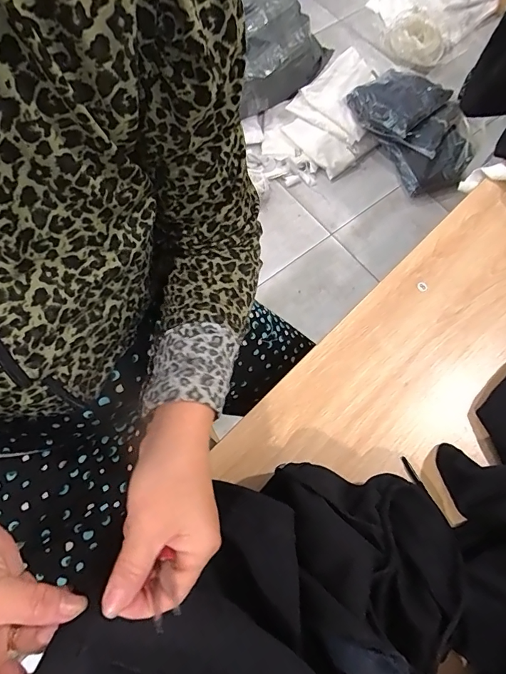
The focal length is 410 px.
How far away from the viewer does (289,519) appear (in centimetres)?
32.8

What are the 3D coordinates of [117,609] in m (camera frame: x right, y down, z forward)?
(-0.082, 0.165, 0.246)

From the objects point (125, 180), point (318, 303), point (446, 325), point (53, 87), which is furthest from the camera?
point (318, 303)

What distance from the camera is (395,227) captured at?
54.92 inches

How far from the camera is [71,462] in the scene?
0.423 meters

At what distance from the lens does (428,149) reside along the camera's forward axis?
138.0 cm

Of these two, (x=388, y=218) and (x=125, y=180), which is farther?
(x=388, y=218)

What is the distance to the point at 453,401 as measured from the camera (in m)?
0.437

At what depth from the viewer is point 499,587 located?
1.140 feet

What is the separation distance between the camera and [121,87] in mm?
201

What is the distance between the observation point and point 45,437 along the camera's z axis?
1.309 feet

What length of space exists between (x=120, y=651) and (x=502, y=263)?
1.788 feet

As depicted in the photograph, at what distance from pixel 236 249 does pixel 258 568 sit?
26.1cm

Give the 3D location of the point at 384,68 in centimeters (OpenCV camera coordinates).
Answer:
(49.7, -101.5, 154.3)

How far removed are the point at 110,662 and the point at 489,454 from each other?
37.6 centimetres

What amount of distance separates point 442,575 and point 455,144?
4.817 feet

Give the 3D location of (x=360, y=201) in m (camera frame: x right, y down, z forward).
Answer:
(0.367, -0.464, 1.395)

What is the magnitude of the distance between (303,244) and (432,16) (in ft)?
3.496

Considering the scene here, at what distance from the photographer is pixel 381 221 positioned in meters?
1.409

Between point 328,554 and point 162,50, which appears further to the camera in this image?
point 328,554

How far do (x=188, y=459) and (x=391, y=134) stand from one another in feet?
4.689

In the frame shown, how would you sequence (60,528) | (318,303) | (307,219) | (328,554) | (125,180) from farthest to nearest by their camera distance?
1. (307,219)
2. (318,303)
3. (60,528)
4. (328,554)
5. (125,180)

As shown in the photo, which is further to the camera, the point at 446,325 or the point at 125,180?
the point at 446,325
